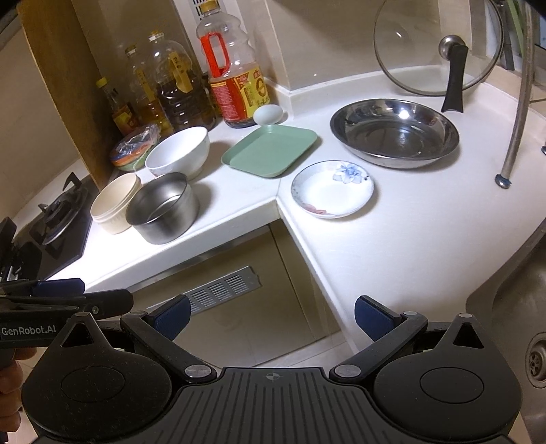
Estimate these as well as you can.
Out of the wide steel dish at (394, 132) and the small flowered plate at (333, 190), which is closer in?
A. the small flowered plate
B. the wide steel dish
A
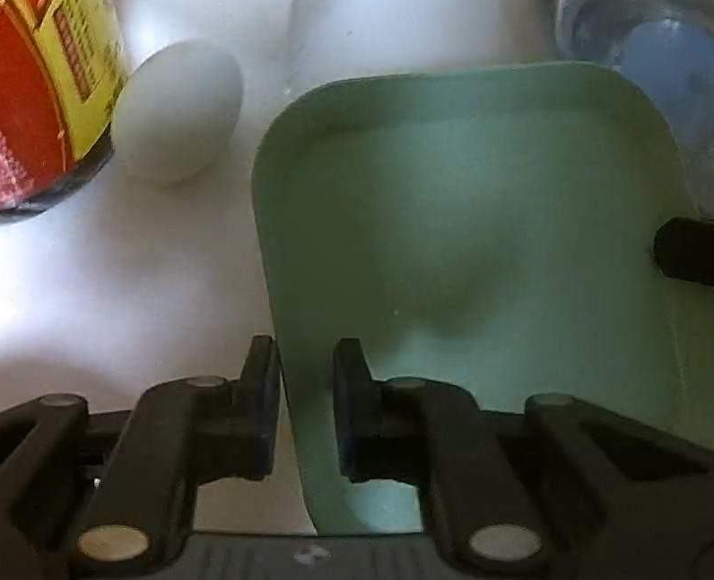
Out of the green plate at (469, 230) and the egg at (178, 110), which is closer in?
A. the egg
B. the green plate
B
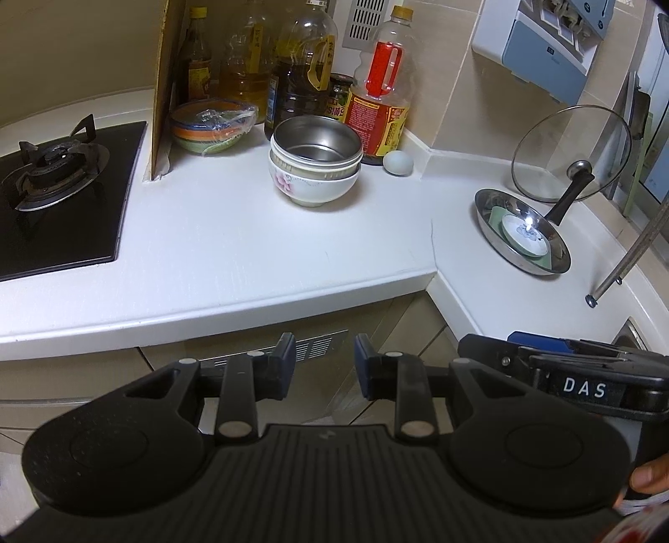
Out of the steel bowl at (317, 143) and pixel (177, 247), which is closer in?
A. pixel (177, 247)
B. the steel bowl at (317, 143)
A
